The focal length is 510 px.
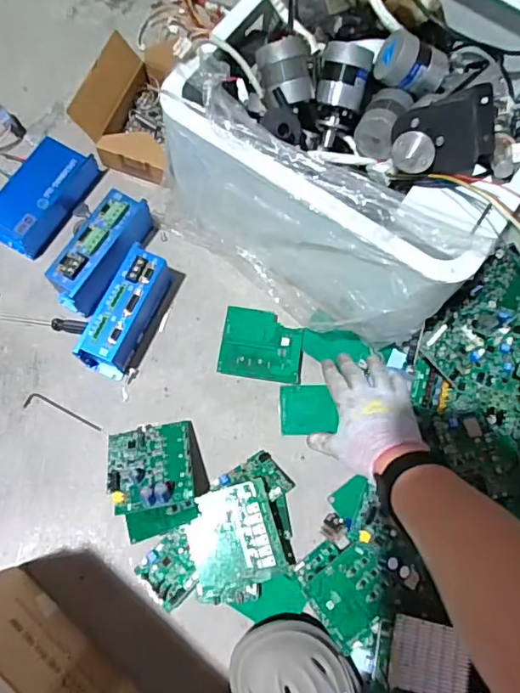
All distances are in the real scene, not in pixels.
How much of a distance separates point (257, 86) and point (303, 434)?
1.411 ft

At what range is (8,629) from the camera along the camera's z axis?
1.523 ft

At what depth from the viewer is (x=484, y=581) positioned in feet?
1.207

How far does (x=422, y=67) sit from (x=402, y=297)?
0.878ft

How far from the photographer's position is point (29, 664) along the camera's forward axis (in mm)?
448

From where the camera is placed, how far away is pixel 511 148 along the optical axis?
1.829ft

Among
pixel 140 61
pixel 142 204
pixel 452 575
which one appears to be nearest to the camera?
pixel 452 575

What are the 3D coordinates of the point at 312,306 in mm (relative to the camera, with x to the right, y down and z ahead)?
(69, -53, 676)

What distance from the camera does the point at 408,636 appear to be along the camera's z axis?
565 mm

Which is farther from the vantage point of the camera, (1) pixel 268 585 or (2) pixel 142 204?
(2) pixel 142 204

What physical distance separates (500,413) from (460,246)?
22.7cm

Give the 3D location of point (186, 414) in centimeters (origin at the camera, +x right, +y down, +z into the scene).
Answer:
(-9.5, 8.7, 66.4)

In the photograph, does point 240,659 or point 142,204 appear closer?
point 240,659

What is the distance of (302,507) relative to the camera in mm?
644

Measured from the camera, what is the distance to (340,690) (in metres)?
0.538

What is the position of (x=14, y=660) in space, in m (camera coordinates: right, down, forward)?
(-0.207, 0.265, 0.433)

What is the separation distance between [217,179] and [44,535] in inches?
18.48

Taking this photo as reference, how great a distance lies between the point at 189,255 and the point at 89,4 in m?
0.469

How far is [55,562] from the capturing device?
0.612 metres

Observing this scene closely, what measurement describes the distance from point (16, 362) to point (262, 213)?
0.370m

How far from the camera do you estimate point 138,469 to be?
23.77 inches

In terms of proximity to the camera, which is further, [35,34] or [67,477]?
[35,34]

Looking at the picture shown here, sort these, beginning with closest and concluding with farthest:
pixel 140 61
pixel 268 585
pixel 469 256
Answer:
1. pixel 469 256
2. pixel 268 585
3. pixel 140 61
